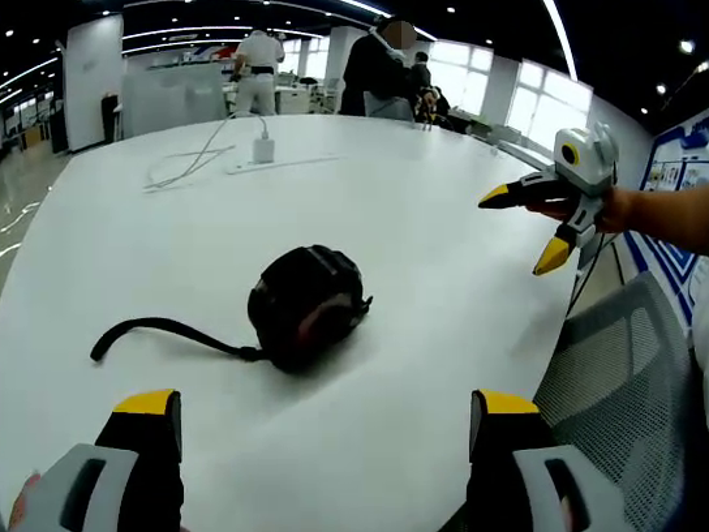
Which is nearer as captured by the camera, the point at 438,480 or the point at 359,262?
the point at 438,480

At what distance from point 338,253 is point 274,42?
2.804m

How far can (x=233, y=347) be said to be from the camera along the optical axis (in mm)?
199

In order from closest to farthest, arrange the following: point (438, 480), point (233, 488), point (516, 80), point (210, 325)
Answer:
point (233, 488) → point (438, 480) → point (210, 325) → point (516, 80)

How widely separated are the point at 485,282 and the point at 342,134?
0.719m

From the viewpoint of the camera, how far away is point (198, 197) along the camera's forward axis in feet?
1.271

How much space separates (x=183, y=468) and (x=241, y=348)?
0.110m

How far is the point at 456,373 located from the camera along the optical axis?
0.749ft

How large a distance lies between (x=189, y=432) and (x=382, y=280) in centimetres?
24.4

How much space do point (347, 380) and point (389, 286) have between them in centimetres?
12.8

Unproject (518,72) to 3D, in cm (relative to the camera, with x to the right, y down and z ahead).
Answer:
(320.2, -365.4, 357.9)

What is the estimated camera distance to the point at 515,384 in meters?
0.225

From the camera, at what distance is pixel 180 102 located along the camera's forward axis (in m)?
0.759

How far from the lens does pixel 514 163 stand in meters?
1.307

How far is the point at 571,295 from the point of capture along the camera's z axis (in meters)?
0.371

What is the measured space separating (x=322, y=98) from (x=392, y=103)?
3.712 metres

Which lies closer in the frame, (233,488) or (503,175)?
(233,488)

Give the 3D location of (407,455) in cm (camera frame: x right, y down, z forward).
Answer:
(4.1, 13.8, 16.4)

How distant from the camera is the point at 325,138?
2.548 feet

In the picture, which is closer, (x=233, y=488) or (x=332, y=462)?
(x=233, y=488)

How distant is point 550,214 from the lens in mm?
279

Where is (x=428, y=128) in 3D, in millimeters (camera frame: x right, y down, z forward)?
(441, -800, 1431)

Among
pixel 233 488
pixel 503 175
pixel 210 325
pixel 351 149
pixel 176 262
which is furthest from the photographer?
pixel 503 175
